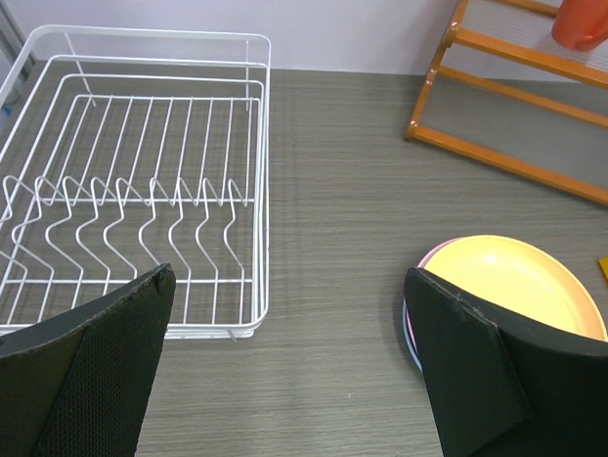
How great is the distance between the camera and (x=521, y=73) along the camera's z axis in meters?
0.682

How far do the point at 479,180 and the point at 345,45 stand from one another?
0.306 meters

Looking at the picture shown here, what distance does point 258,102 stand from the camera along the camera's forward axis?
60.7 centimetres

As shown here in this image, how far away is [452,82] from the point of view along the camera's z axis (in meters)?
0.669

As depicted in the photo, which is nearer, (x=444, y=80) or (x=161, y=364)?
(x=161, y=364)

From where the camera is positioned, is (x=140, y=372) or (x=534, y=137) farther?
(x=534, y=137)

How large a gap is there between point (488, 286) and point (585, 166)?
0.309m

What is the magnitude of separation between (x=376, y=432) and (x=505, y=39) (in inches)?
20.24

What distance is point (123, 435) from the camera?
0.104 metres

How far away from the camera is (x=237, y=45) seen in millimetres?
619

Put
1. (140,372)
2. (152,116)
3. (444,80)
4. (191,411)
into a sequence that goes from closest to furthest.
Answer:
1. (140,372)
2. (191,411)
3. (152,116)
4. (444,80)

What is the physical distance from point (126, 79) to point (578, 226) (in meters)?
0.714

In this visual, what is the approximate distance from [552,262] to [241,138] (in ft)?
1.422

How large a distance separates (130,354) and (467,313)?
9.3cm

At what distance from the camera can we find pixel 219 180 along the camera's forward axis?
525 millimetres

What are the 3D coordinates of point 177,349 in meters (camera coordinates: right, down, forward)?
(-0.136, 0.130, 0.408)

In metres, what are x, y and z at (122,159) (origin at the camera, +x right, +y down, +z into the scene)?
(-0.250, -0.094, 0.526)

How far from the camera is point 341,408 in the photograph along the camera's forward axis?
0.392 meters

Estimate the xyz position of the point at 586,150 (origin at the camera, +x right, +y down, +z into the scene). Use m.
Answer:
(0.453, -0.126, 0.612)

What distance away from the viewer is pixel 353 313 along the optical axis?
0.445 metres

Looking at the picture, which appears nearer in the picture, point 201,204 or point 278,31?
point 201,204

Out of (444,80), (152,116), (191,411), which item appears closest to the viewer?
(191,411)

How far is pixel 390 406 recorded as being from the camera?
0.397 m
